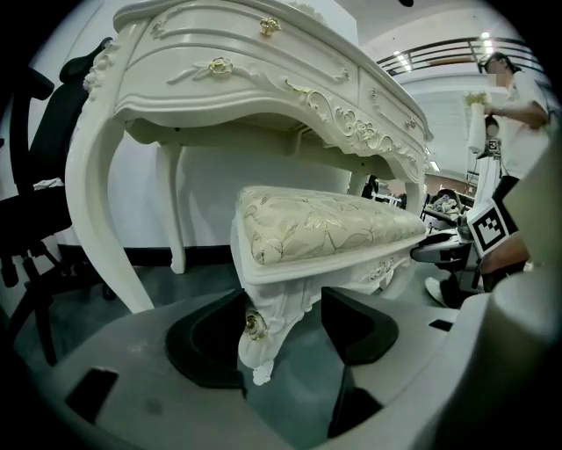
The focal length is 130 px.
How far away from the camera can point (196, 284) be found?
1.574ft

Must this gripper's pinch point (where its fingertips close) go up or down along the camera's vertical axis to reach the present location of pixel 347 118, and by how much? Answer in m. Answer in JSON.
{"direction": "up", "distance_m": 0.245}

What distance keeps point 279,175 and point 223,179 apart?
25.1cm

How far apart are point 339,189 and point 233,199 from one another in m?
0.60

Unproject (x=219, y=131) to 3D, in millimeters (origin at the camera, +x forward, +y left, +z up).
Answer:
(365, 222, 323)

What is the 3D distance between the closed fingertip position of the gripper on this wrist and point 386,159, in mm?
395

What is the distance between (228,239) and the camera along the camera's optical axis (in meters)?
0.62

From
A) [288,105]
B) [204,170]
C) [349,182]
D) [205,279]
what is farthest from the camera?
[349,182]

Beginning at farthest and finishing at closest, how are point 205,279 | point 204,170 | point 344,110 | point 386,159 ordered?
point 205,279 > point 204,170 > point 386,159 > point 344,110

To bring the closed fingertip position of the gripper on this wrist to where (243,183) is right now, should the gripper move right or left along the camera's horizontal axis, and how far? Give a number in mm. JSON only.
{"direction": "left", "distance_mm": 187}

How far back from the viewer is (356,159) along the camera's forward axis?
60.1 cm

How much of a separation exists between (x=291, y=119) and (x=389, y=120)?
10.50 inches

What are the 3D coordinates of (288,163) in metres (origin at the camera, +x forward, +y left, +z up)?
(0.583, -0.017, 0.298)

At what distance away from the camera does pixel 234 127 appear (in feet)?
1.23

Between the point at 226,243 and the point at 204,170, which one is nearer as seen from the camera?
the point at 204,170

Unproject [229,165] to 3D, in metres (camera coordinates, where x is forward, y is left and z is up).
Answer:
(0.498, 0.228, 0.253)

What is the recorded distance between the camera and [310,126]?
0.19 meters

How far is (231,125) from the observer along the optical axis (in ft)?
1.21

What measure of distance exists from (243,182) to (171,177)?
28.4 centimetres

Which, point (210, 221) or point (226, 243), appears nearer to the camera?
point (210, 221)

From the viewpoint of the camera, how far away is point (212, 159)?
0.46 meters

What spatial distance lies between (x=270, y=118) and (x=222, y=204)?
0.39 m

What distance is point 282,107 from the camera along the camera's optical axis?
0.490 feet

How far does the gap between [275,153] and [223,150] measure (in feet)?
0.69

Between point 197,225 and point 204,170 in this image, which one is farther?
point 197,225

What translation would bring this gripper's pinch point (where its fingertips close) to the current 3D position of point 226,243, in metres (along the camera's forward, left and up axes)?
(0.510, 0.298, -0.027)

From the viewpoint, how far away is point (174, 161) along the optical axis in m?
0.36
